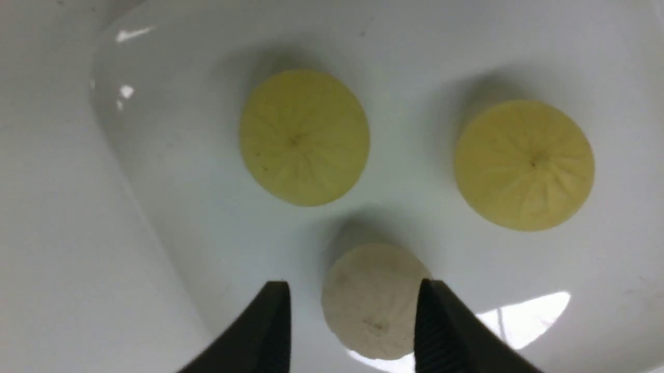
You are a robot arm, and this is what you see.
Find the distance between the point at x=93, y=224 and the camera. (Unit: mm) roughly 229mm
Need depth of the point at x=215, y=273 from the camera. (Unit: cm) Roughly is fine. roughly 23cm
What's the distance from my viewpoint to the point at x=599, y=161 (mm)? roughly 219mm
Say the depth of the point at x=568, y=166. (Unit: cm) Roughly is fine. roughly 18cm
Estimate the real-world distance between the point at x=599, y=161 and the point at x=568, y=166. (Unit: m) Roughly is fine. roughly 0.05m
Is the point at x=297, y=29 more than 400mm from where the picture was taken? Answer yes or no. no
